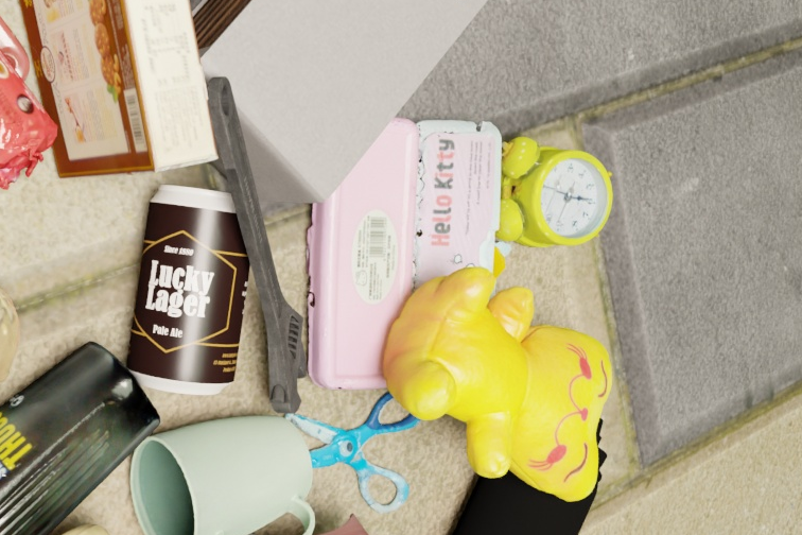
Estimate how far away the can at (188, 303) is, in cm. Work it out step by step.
Opposite edges: (206, 189), (176, 393)
Actual size: about 13.4 cm
Size in the image = sqrt((206 - 176)^2 + (393 - 189)^2) = 206 px
Focal length: about 970 px
Distance from the camera = focal length * actual size / size in the image = 970 * 13.4 / 206 = 63.1 cm
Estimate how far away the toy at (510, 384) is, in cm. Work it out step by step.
Opposite edges: (391, 325), (597, 478)
Actual size: about 18.3 cm
Size in the image = sqrt((597 - 391)^2 + (478 - 325)^2) = 257 px
Distance from the camera = focal length * actual size / size in the image = 970 * 18.3 / 257 = 69.1 cm
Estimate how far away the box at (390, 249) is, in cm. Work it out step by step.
Opposite edges: (384, 130), (384, 387)
Actual size: about 18.9 cm
Size in the image = 387 - 130 = 257 px
Distance from the camera = focal length * actual size / size in the image = 970 * 18.9 / 257 = 71.3 cm
